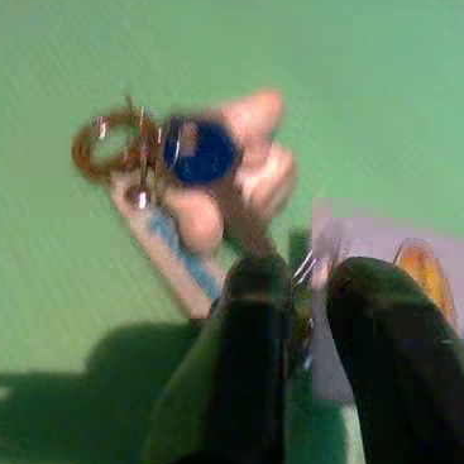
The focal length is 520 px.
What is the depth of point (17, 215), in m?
0.139
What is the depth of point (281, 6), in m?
0.191
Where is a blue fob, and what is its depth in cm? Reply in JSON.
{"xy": [199, 153], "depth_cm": 12.9}
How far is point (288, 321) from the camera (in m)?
0.080
